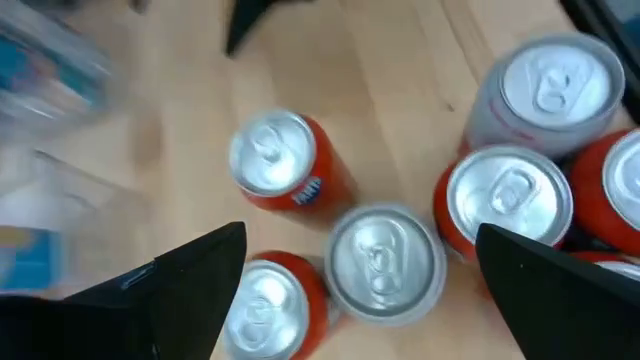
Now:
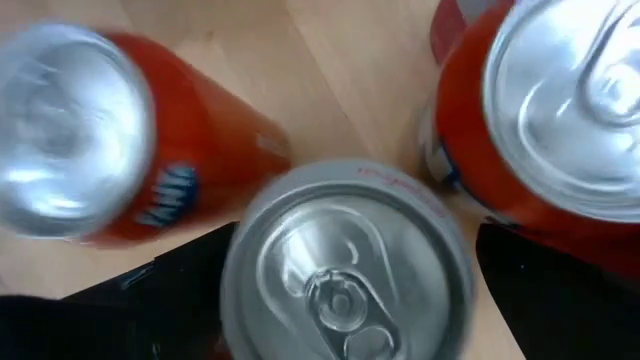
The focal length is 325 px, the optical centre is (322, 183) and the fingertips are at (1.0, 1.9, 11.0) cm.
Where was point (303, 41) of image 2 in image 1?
[380, 130]
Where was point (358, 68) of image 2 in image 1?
[413, 154]
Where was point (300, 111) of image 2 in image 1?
[369, 171]
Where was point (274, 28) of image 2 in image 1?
[362, 119]
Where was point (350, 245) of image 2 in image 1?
[392, 237]
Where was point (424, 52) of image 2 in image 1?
[455, 153]
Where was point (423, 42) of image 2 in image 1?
[456, 149]
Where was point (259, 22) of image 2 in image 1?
[353, 113]
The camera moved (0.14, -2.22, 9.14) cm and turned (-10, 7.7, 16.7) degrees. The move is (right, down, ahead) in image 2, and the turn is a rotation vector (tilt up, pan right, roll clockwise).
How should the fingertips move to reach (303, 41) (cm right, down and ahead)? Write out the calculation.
Match in image 1: (380, 130)
Lens distortion: small
Corrected for the turn = (380, 130) rotated by (10, -7.7, -16.7) degrees = (311, 62)
Shift in y = 62 − 41 = 21 px
Pixels from centre = 62 − 183 = -121 px
Depth = (focal length × move down − pixels from centre × move ahead) ÷ shift = (325 × (-2.22) − (-121) × 9.14) ÷ 21 = (-721.5 − (-1105.94)) ÷ 21 = 384.44 ÷ 21 = 18.3 cm
Right of the camera = (x − centre x) × depth ÷ focal length = (303 − 322) × 18.3 ÷ 325 = -1.1 cm
Down from the camera = (y − centre y) × depth ÷ focal length = (41 − 183) × 18.3 ÷ 325 = -8.0 cm
Offset = (right, down, depth) − fingertips = (-1.1, -8.0, 18.3) − (1.0, 1.9, 11.0) = (-2.1, -9.9, 7.3) cm
Between the fingers? no
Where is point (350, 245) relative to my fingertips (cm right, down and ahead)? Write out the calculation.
Match in image 1: (392, 237)
Lens distortion: small
Corrected for the turn = (392, 237) rotated by (10, -7.7, -16.7) degrees = (351, 165)
Shift in y = 165 − 245 = -80 px
Pixels from centre = 165 − 183 = -18 px
Depth = (focal length × move down − pixels from centre × move ahead) ÷ shift = (325 × (-2.22) − (-18) × 9.14) ÷ (-80) = (-721.5 − (-164.52)) ÷ (-80) = -556.98 ÷ (-80) = 7.0 cm
Right of the camera = (x − centre x) × depth ÷ focal length = (350 − 322) × 7.0 ÷ 325 = 0.6 cm
Down from the camera = (y − centre y) × depth ÷ focal length = (245 − 183) × 7.0 ÷ 325 = 1.3 cm
Offset = (right, down, depth) − fingertips = (0.6, 1.3, 7.0) − (1.0, 1.9, 11.0) = (-0.4, -0.6, -4.0) cm
Between the fingers? no
